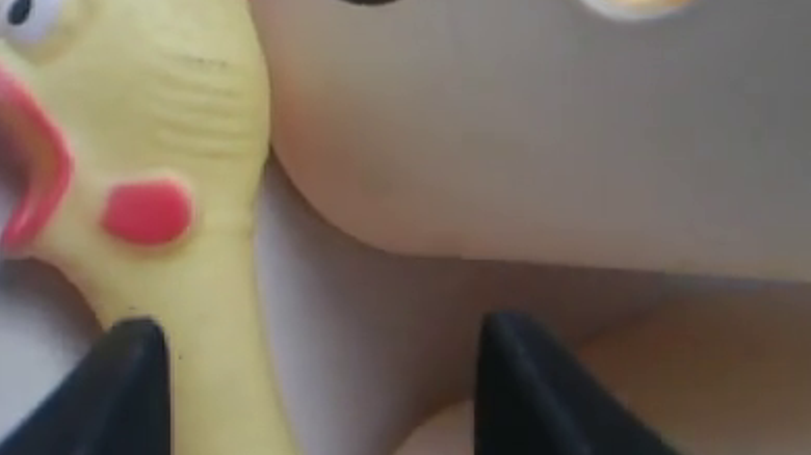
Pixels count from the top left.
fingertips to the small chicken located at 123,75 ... 8.0 cm
